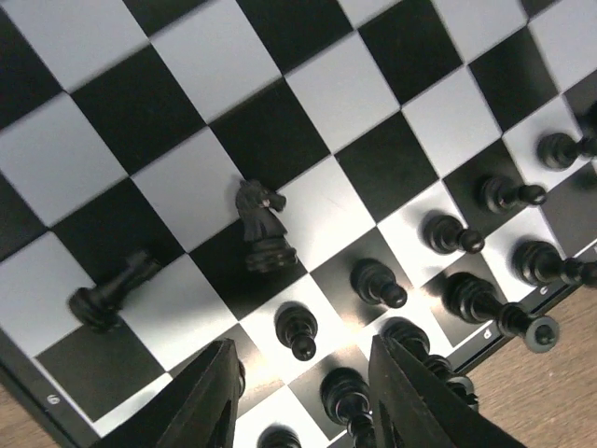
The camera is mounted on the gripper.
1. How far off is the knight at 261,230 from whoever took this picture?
130 millimeters.
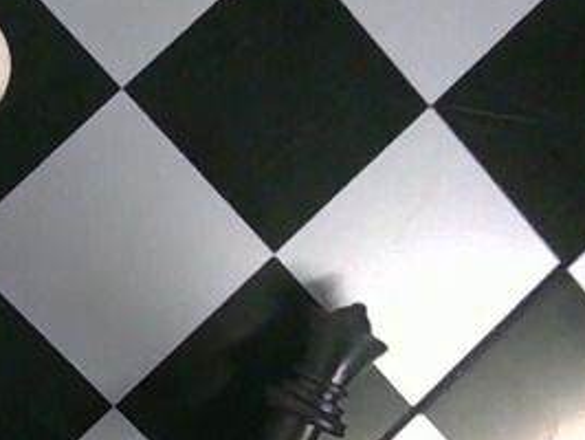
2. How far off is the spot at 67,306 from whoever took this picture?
118 millimeters.
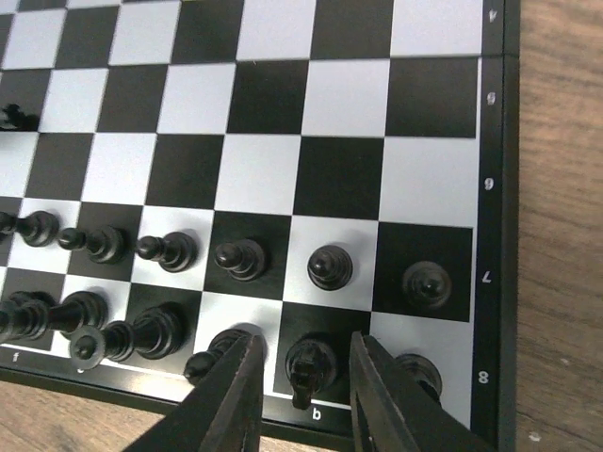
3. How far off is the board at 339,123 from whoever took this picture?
139 millimeters.
